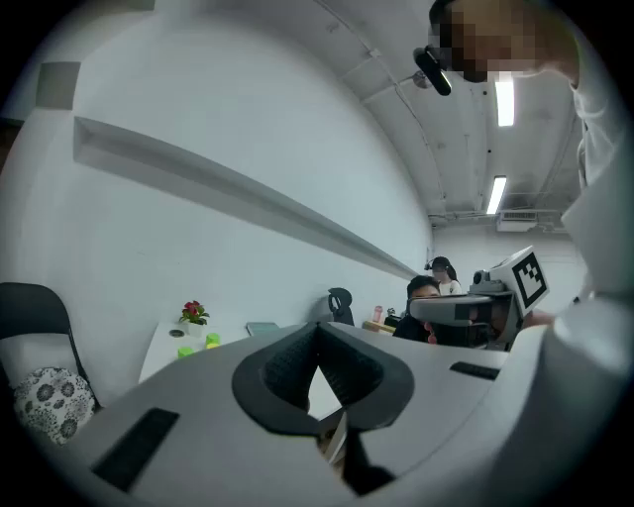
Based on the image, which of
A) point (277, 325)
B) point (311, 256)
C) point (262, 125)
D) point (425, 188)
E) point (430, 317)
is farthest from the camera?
point (425, 188)

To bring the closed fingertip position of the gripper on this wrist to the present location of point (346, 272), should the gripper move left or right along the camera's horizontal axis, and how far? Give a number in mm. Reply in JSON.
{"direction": "right", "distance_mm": 249}

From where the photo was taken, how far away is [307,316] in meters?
1.007

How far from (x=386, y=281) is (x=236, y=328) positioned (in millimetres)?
1805

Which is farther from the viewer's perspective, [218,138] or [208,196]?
[208,196]

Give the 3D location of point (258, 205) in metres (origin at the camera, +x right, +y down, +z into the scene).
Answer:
(-0.319, -0.247, 0.766)

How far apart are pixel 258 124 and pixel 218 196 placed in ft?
1.331

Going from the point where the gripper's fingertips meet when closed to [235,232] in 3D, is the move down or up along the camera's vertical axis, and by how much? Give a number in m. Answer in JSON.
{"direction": "up", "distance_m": 0.147}

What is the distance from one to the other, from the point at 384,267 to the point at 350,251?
787 millimetres

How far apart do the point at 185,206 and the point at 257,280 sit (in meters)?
0.511

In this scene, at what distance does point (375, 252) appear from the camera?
1.513m

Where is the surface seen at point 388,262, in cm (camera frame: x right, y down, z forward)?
(96.9, 16.4, 189.7)

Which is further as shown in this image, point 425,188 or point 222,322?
point 425,188

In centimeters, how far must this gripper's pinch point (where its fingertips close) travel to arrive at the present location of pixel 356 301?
141.0

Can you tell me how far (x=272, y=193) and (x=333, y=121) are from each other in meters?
0.830

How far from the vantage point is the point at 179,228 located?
52.3 centimetres

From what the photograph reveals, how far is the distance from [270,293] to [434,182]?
3280 mm

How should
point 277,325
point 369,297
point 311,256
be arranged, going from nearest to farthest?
point 277,325
point 311,256
point 369,297

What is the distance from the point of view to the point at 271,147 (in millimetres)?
633

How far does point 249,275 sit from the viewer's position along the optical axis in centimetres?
74.6

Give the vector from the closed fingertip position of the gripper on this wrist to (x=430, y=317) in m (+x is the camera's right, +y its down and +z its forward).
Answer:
(0.117, 0.020, 0.024)

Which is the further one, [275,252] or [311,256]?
[311,256]

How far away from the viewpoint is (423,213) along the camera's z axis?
116.56 inches

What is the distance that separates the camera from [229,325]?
26.33 inches

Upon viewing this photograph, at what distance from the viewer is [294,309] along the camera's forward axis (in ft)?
3.072

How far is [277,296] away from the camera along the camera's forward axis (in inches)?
33.79

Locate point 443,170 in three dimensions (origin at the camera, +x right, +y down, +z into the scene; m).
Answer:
(2.276, -1.443, 2.024)
